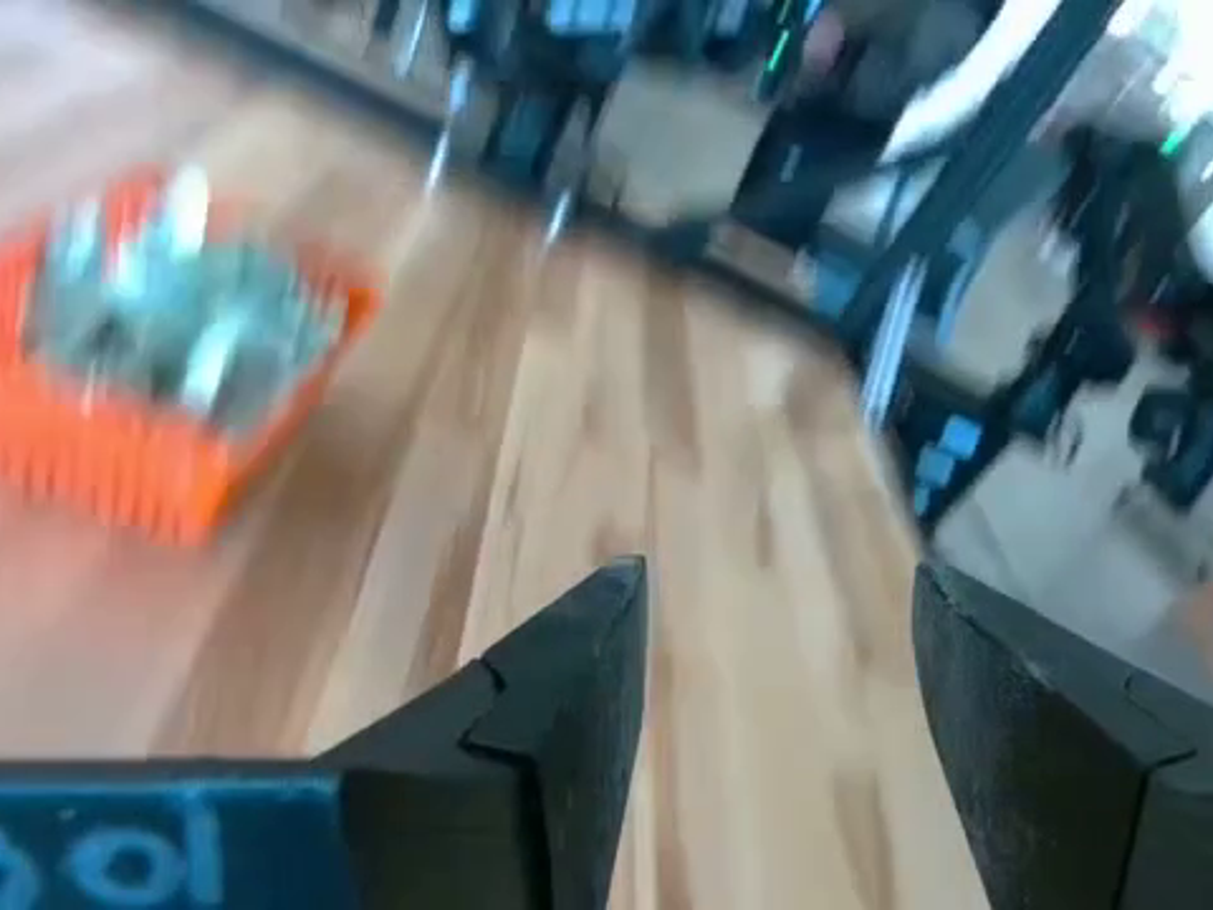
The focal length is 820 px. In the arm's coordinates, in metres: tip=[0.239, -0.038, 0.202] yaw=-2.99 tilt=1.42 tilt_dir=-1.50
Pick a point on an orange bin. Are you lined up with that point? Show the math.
Orange bin: at (109, 456)
Going straight down, the gripper lands: below the picture
Offset right in the picture ≈ -0.163 m
Offset up in the picture ≈ 0.154 m
Picture right, in the arm's axes = (cos(yaw), sin(yaw)) = (cos(-2.99), sin(-2.99)) = (-0.989, -0.151)
Picture up, in the arm's axes = (-sin(yaw), cos(yaw)) = (0.151, -0.989)
Move = offset right × picture right + offset up × picture up = -0.163 × (-0.989, -0.151) + 0.154 × (0.151, -0.989) = (0.184, -0.128) m
New position = tip + move = (0.239, -0.038) + (0.184, -0.128) = (0.423, -0.166) m
Distance to move = √(0.184² + (-0.128)²) = 0.224 m
Lined up (within 0.02 m)? 0.224 ≥ 0.02, so no
